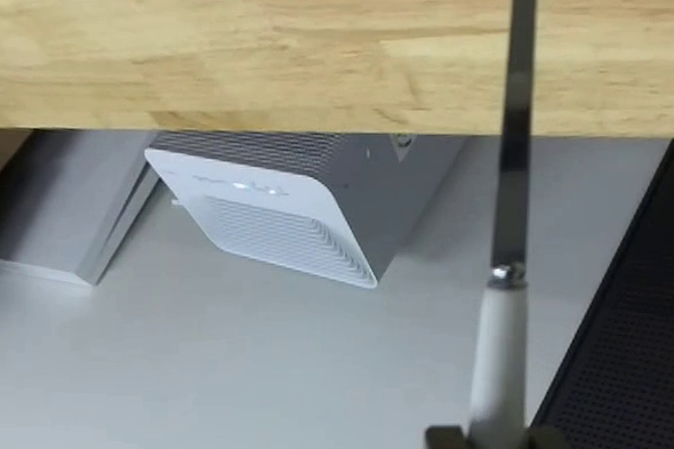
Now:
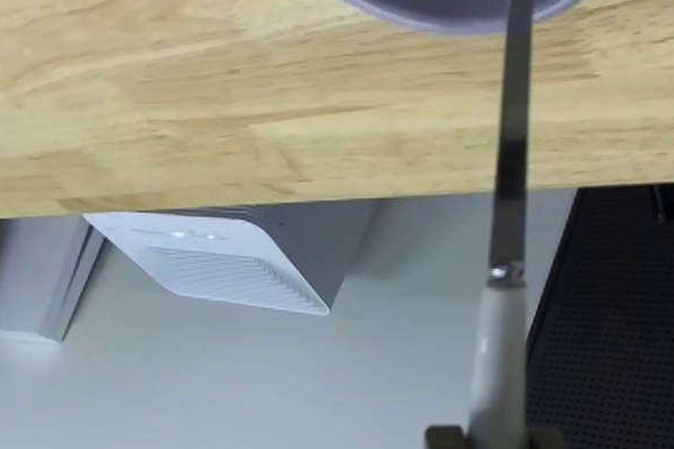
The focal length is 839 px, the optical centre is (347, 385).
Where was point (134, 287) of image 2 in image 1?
[179, 238]
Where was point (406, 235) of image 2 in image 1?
[467, 214]
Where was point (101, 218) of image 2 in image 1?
[161, 160]
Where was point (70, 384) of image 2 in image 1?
[99, 328]
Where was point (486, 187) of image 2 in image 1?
[615, 131]
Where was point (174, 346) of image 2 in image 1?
[210, 303]
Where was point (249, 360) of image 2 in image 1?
[286, 325]
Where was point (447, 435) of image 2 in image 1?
on the gripper
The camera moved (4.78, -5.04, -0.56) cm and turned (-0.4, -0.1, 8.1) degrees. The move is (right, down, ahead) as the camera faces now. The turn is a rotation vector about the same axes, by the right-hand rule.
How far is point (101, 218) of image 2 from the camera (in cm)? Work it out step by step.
Match in image 1: (161, 160)
Lens distortion: small
With the camera's turn undone = (161, 160) rotated by (0.4, 0.1, -8.1) degrees = (132, 182)
Parallax in y = 182 − 218 = -36 px
Pixels from centre = 182 − 385 = -203 px
Depth = (focal length × move down − pixels from centre × move ahead) / parallax = (839 × (-5.04) − (-203) × (-0.56)) / (-36) = (-4228.56 − 113.68) / (-36) = -4342.24 / (-36) = 120.6 cm
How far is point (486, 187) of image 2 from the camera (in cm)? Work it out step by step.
Match in image 1: (615, 131)
Lens distortion: small
With the camera's turn undone = (615, 131) rotated by (0.4, 0.1, -8.1) degrees = (578, 89)
Parallax in y = 89 − 187 = -98 px
Pixels from centre = 89 − 385 = -296 px
Depth = (focal length × move down − pixels from centre × move ahead) / parallax = (839 × (-5.04) − (-296) × (-0.56)) / (-98) = (-4228.56 − 165.76) / (-98) = -4394.32 / (-98) = 44.8 cm
